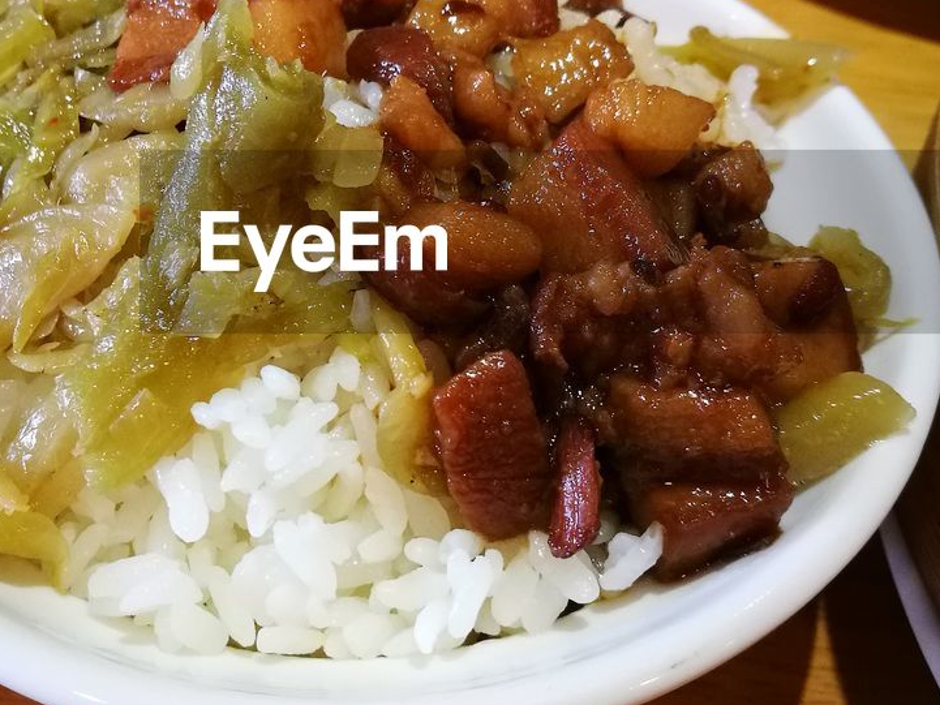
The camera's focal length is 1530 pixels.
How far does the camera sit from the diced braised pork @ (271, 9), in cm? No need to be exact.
24 centimeters

